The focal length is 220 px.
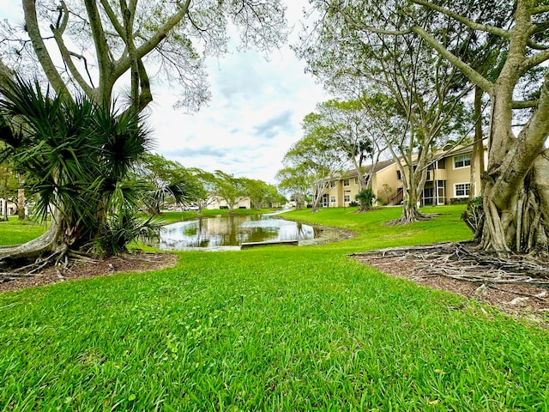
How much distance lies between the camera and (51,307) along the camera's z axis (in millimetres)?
2629

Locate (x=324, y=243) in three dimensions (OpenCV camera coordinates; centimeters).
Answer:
(248, 184, 1101)

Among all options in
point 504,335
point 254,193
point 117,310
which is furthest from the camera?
point 254,193

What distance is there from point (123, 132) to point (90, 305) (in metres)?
3.30

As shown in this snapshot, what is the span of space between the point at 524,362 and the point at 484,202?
4.21 meters

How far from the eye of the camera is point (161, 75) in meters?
9.46

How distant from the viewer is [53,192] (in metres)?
4.07

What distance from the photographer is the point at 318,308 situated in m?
2.57

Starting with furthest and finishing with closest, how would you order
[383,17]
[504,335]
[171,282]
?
1. [383,17]
2. [171,282]
3. [504,335]

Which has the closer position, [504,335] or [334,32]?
[504,335]

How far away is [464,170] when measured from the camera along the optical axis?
2248 centimetres

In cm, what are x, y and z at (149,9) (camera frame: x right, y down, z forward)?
(-445, -702, 795)

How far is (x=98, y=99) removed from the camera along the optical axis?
220 inches

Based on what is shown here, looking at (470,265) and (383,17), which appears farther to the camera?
(383,17)

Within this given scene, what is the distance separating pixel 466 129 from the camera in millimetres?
14391

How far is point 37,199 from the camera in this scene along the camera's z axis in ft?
13.3

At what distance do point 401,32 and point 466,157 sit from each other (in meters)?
22.2

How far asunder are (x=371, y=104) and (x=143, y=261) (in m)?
16.1

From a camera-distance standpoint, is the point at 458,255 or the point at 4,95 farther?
the point at 458,255

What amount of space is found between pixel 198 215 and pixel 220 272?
116 ft

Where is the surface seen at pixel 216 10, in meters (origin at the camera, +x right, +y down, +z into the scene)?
(-2.03, -6.84, 7.82)

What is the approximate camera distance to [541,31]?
7.35 metres

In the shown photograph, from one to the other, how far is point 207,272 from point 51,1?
9.86 metres
